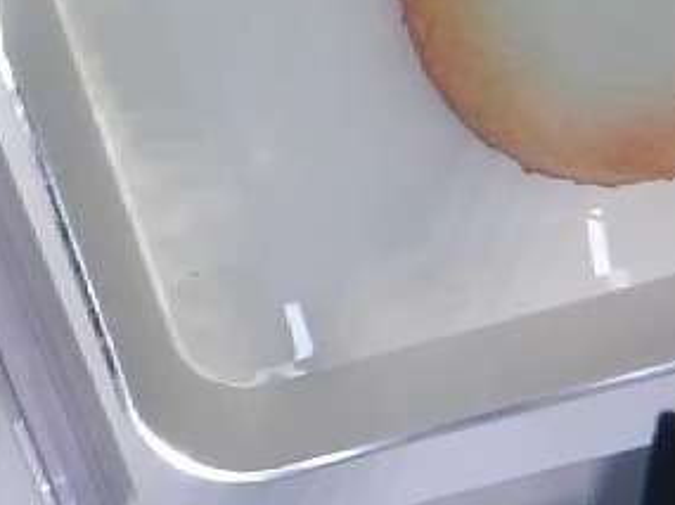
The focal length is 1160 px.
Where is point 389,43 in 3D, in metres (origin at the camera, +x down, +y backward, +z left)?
(-0.045, -0.251, -0.011)

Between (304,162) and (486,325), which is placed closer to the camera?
(304,162)

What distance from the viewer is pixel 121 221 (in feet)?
0.850

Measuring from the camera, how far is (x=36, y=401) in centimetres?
27.4

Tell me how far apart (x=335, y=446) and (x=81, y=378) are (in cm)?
6.2

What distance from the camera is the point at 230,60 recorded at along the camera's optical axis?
0.249 metres

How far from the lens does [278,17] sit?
0.246 metres

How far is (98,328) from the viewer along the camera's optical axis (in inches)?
9.74

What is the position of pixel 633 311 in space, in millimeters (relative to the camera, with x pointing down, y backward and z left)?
(14, -276, -69)

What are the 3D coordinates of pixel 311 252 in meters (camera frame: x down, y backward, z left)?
(0.000, -0.269, 0.006)

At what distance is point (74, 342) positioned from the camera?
0.270 meters

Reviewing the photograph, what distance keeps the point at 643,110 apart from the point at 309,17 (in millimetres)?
73

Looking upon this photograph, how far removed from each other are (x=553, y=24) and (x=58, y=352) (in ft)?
0.439

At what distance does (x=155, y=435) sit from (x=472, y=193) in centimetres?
9.0

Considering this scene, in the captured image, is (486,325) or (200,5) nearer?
(200,5)

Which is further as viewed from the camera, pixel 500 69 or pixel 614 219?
pixel 614 219

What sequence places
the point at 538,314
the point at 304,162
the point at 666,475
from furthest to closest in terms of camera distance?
the point at 538,314
the point at 304,162
the point at 666,475

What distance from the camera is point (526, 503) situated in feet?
1.886

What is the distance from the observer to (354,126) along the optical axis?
0.258m

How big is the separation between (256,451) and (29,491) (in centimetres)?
6.2

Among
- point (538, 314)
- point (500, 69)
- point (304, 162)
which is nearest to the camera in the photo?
point (500, 69)

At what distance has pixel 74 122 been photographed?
24.6cm

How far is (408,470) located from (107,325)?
92mm
